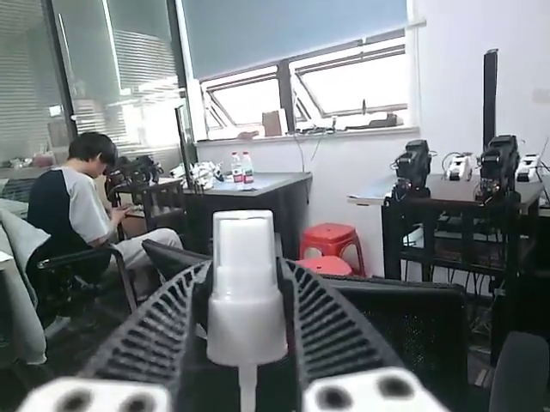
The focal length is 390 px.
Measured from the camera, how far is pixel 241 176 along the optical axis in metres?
2.493

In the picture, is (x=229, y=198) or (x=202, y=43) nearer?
(x=229, y=198)

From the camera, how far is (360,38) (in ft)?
7.158

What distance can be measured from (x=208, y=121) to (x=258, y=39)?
0.766m

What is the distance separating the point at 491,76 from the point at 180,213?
5.645ft

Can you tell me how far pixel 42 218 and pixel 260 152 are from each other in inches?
58.79

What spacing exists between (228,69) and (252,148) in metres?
0.597

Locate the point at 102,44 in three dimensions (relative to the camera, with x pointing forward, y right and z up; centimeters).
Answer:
(288.5, -123.0, 116.5)

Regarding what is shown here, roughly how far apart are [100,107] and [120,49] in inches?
18.62

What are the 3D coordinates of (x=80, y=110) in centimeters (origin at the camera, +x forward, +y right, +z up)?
(283.5, -137.1, 66.6)

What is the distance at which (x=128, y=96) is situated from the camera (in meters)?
3.010

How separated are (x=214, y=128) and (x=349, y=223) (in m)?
1.322

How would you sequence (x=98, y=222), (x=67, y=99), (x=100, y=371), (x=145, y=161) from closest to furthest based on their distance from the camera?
(x=100, y=371) < (x=98, y=222) < (x=145, y=161) < (x=67, y=99)

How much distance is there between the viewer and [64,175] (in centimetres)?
174.4

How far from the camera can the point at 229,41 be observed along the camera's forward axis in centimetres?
276.4

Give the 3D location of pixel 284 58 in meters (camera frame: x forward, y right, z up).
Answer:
(2.520, 0.093, 0.926)

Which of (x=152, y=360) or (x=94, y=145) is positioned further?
(x=94, y=145)

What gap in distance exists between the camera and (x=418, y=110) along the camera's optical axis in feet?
6.809

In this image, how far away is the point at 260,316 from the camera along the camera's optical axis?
11.9cm

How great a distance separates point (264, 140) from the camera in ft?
8.975

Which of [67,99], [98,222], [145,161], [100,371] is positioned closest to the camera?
[100,371]

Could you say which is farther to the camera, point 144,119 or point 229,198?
point 144,119

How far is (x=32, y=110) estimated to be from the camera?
2.658m
